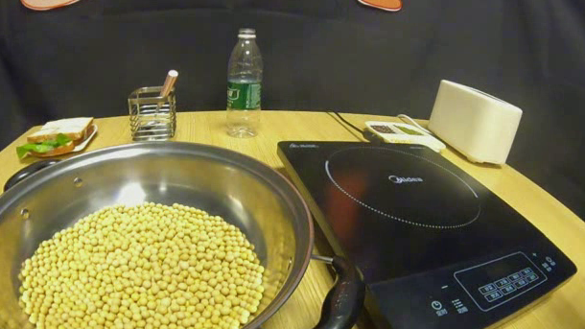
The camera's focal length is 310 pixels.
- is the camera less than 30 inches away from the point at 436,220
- yes
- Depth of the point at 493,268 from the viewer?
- ~9 inches
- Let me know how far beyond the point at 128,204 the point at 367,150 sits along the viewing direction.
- ~6 inches
